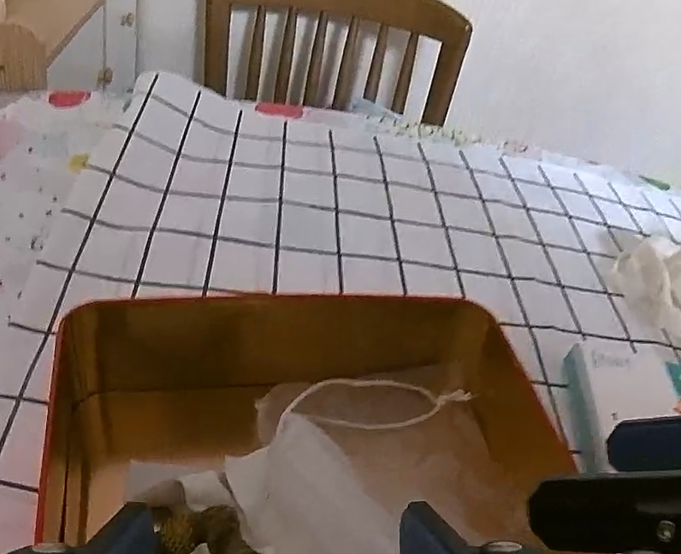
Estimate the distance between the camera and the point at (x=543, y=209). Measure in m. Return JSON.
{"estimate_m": 0.499}
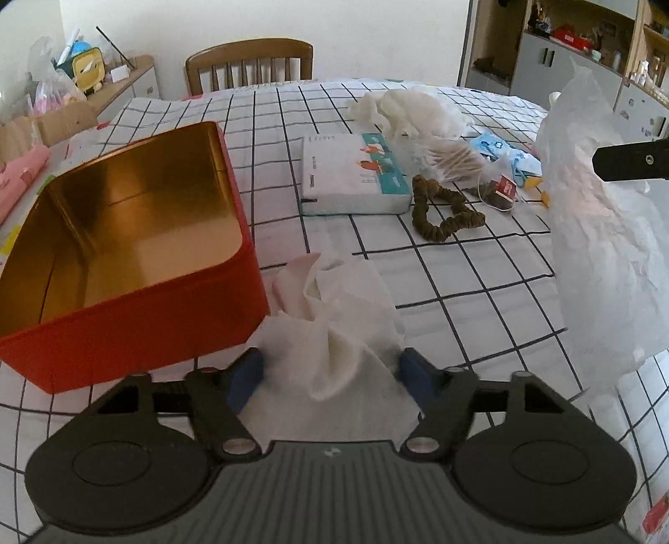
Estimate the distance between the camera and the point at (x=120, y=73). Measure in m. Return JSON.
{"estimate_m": 0.622}
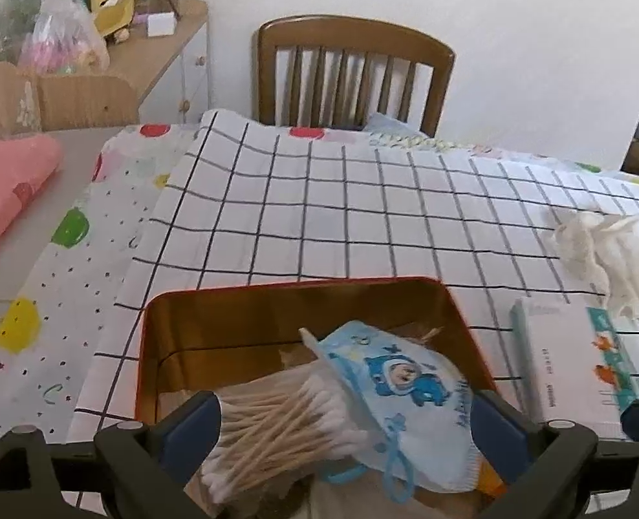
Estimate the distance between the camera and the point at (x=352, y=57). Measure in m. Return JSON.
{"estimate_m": 1.094}
